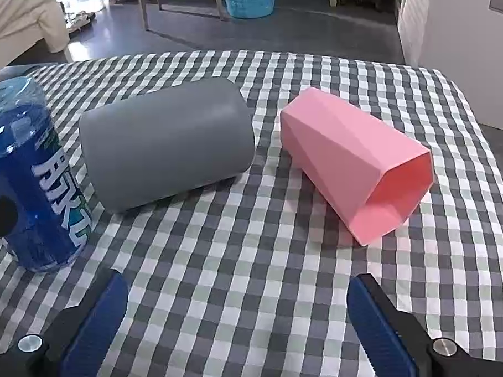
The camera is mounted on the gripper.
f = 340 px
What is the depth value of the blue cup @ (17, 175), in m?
0.147 meters

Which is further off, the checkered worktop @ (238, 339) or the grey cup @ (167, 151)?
the grey cup

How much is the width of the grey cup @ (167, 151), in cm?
6.9 centimeters

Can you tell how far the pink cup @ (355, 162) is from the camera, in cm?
17.0 centimeters

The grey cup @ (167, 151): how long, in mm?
104 millimeters

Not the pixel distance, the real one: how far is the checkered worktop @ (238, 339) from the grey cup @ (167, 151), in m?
0.113 meters

